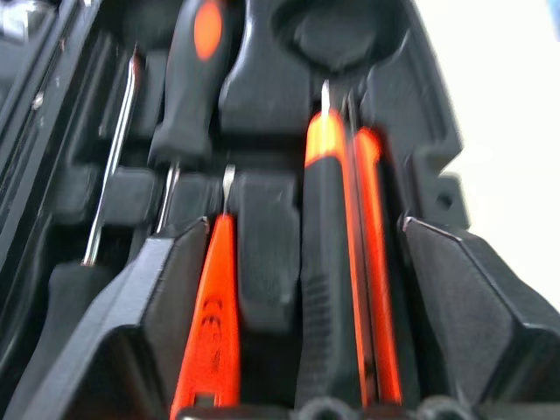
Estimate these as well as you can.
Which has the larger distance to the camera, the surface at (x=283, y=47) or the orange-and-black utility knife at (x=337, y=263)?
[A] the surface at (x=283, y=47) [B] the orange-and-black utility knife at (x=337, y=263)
A
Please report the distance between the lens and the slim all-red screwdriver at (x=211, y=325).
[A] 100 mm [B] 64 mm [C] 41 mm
A
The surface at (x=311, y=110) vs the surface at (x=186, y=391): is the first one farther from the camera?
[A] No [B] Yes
B
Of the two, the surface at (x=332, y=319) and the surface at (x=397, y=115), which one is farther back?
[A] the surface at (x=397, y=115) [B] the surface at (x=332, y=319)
A
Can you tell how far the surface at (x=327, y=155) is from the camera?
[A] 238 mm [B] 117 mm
B
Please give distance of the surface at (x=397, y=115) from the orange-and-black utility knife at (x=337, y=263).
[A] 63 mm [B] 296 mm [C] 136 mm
A
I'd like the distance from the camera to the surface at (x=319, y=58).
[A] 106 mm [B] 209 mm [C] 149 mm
C
